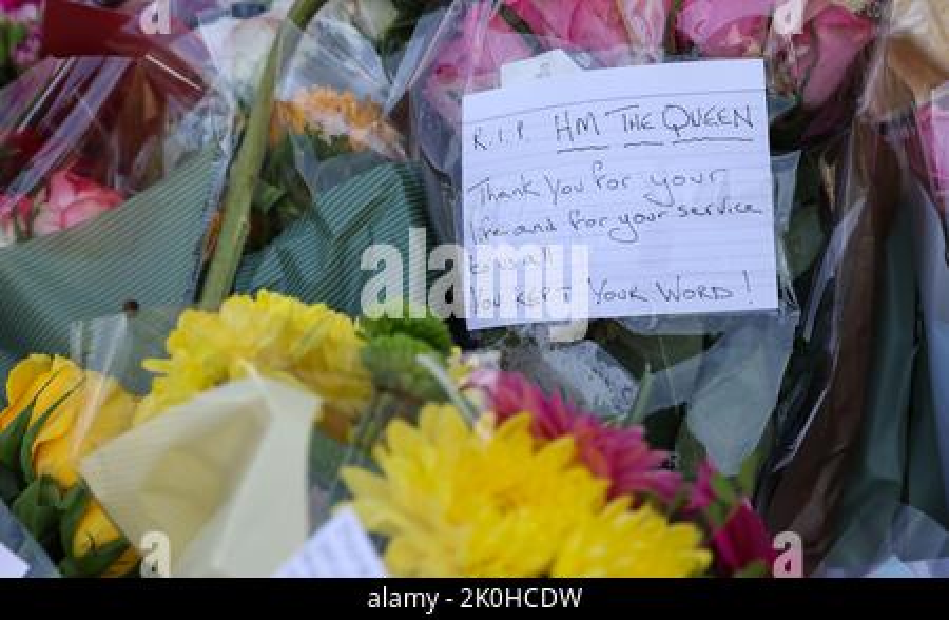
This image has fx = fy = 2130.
Set the gripper width for the handwritten note card at (618,195): how wide is it? Round it. Answer in a sentence.
Answer: The handwritten note card at (618,195) is approximately 5 inches in width.
What is the maximum extent of the pink chrysanthemum at (587,435)? Round it. Answer in a sentence.
Answer: The true length of the pink chrysanthemum at (587,435), not its pixel size, is 3 inches.
